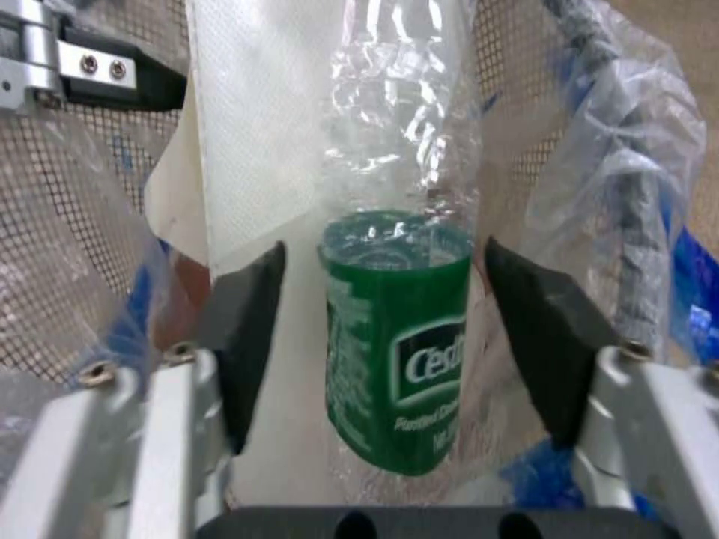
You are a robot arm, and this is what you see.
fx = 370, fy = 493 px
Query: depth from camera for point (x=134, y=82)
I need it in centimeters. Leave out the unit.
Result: 19.0
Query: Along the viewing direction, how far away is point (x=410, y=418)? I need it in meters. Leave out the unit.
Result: 0.124
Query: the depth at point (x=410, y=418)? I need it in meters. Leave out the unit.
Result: 0.124
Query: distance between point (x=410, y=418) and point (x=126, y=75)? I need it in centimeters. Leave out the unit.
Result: 18.9
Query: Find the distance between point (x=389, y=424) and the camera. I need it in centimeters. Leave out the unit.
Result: 12.3
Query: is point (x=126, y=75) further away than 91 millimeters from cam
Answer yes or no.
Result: Yes
